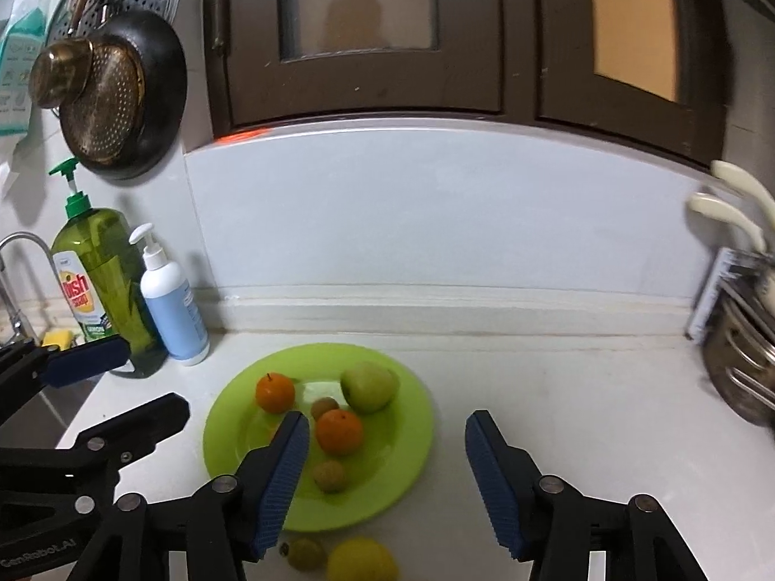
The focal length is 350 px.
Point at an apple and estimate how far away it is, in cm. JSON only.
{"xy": [370, 386], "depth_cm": 31.2}
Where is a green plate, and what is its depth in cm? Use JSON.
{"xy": [405, 477], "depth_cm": 26.1}
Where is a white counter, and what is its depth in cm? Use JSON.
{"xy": [578, 415], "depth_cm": 31.9}
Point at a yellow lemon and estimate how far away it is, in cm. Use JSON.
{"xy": [361, 570], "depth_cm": 17.8}
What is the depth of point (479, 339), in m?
0.43
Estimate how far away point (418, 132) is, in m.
0.31
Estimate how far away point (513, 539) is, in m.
0.06
